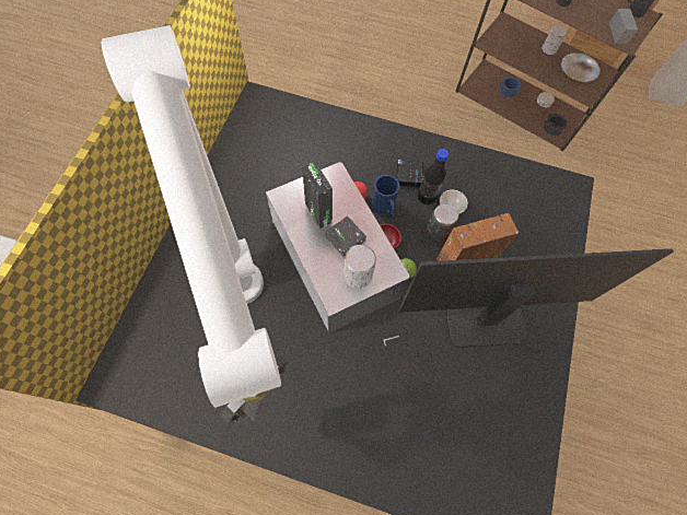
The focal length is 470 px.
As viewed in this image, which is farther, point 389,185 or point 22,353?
point 389,185

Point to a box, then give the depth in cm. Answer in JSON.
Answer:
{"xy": [409, 173], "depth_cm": 148.8}

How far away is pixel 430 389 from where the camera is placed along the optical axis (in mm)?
1250

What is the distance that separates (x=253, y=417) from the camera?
99.1 centimetres

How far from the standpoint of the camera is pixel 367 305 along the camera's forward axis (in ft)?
4.05

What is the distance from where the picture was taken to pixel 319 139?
1.57 meters

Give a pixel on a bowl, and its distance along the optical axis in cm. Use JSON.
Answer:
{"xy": [454, 199], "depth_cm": 148.0}

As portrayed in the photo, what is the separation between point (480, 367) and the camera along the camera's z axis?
50.26 inches

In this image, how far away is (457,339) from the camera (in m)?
1.30

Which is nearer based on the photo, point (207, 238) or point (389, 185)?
point (207, 238)

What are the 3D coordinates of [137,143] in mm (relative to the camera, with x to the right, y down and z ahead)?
(-504, -278, 1141)

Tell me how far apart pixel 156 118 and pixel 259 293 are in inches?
27.79

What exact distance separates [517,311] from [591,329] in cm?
96.7

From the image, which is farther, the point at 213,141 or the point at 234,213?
the point at 213,141

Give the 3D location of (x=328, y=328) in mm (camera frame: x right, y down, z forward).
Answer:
(-40, 193, 1260)

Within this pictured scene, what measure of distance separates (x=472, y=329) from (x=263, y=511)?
3.603 feet

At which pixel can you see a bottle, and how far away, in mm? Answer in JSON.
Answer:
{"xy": [433, 178], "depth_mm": 1346}

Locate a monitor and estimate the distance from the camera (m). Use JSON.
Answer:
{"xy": [514, 289], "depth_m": 1.072}

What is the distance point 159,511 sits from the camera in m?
1.74

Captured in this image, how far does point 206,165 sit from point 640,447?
6.571 feet

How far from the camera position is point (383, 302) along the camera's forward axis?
129.1 cm
